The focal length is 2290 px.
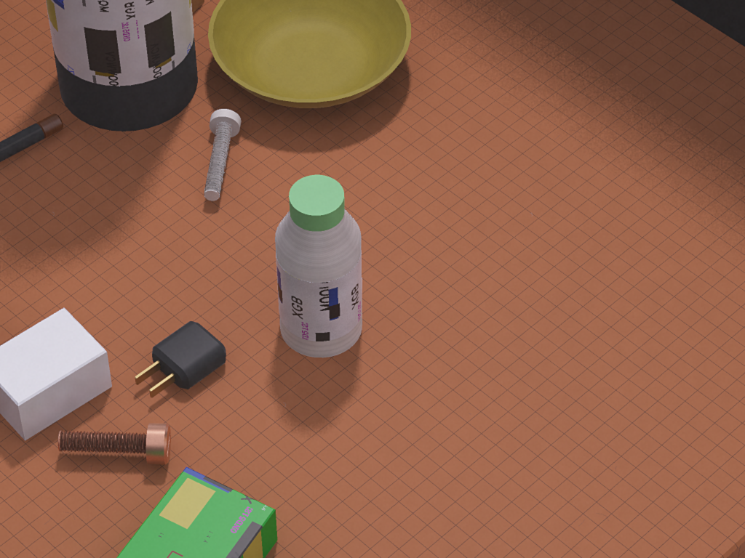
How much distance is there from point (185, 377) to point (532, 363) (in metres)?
0.198

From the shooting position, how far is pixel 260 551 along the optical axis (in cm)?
121.0

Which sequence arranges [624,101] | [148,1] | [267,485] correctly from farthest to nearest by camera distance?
[624,101] → [148,1] → [267,485]

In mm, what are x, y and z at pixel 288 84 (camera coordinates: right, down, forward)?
(-53, -123, 1447)

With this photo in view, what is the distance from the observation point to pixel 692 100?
1.442 metres

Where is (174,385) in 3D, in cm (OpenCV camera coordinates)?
(-11.2, 6.0, 129.7)

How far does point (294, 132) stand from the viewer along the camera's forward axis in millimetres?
1425

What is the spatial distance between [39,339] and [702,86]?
18.07 inches

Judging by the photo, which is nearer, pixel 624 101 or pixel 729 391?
pixel 729 391

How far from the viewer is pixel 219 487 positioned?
3.983 ft

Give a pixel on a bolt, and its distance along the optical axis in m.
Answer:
(223, 132), 1.406 m

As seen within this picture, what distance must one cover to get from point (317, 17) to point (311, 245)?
283mm

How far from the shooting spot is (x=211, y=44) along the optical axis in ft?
4.696

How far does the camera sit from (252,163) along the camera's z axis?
1.408m

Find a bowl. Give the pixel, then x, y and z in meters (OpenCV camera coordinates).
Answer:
(309, 47), at (-0.040, -0.149, 1.469)

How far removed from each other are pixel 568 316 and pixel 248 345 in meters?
0.186

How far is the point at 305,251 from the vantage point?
1.247 metres

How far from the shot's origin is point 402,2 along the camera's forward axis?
145.5cm

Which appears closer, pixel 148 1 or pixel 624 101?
pixel 148 1
